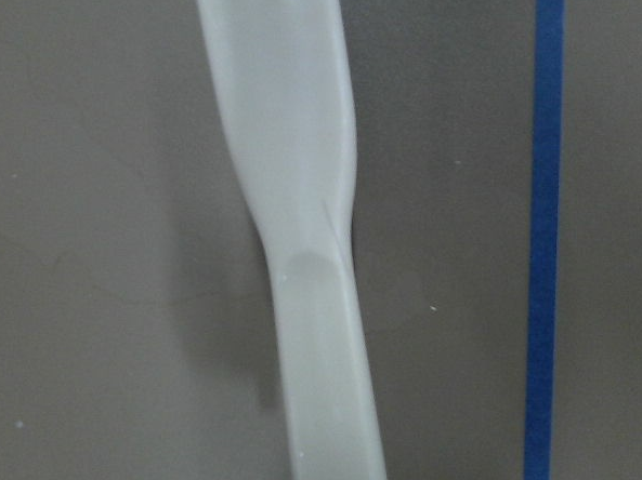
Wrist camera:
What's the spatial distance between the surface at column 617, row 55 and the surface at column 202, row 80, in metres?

Approximately 0.153 metres.

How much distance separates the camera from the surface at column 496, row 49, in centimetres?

Approximately 18.4 centimetres.

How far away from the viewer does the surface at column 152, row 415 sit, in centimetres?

Approximately 20.5 centimetres.

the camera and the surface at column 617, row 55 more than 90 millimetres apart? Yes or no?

Yes.

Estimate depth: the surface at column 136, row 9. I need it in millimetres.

Approximately 189 millimetres.

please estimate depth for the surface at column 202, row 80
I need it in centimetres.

Approximately 19.0 centimetres.

